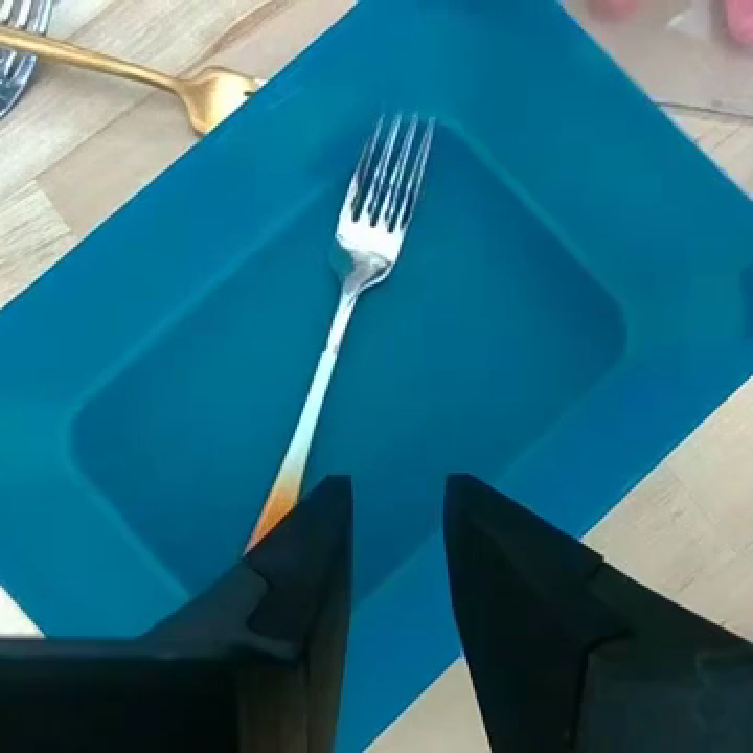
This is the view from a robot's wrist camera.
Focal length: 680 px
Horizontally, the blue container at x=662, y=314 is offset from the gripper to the right.
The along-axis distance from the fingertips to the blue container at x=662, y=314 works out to 10.4 cm.
